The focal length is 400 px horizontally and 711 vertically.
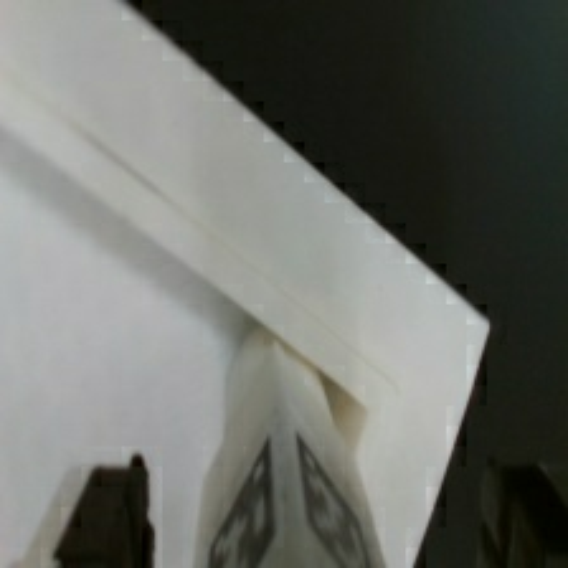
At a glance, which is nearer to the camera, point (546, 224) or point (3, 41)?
point (3, 41)

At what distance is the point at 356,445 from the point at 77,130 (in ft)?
0.278

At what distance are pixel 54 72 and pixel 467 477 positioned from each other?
0.152 meters

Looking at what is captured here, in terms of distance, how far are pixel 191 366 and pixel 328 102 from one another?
6.6 cm

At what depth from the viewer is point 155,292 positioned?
129 mm

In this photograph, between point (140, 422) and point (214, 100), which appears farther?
point (140, 422)

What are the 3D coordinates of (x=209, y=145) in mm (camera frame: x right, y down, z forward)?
(-20, -19, 99)

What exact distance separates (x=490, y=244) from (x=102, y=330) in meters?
0.132

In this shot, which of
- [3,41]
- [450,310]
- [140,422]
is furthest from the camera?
[140,422]

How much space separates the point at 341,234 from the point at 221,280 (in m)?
0.032

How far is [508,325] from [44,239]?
0.515 feet

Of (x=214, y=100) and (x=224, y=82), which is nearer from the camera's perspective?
(x=214, y=100)

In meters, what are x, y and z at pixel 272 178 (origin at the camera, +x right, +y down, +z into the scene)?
(-0.004, -0.014, 0.102)

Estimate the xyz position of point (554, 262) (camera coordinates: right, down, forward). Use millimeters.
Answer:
(95, -3, 144)

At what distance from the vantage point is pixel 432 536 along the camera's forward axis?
15.4cm

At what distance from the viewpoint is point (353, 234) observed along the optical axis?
0.347ft

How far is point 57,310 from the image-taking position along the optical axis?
0.415 feet

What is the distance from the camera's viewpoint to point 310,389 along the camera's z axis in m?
0.108

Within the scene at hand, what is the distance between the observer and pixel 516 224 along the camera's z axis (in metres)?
0.141

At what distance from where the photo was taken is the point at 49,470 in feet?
0.438

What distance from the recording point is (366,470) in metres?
0.114

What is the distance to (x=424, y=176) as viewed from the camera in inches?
5.32

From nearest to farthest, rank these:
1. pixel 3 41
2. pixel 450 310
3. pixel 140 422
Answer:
pixel 3 41 < pixel 450 310 < pixel 140 422
